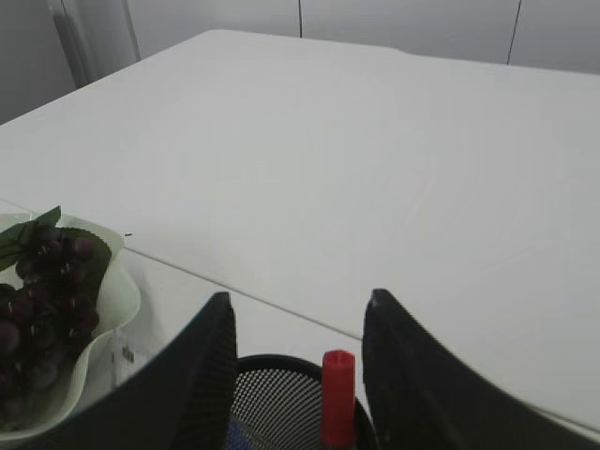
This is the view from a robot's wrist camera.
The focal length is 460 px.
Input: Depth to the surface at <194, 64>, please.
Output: Depth: 83.9 cm.
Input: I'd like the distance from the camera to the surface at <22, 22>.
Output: I'd estimate 118.9 cm.
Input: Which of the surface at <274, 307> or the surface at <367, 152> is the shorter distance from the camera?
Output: The surface at <274, 307> is in front.
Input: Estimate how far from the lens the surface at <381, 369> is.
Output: I'd say 9.9 cm.
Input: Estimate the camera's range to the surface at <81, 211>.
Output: Approximately 47.6 cm.
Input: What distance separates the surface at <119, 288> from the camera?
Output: Close to 31.4 cm.
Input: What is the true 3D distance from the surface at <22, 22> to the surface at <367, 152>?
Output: That's roughly 110.9 cm.
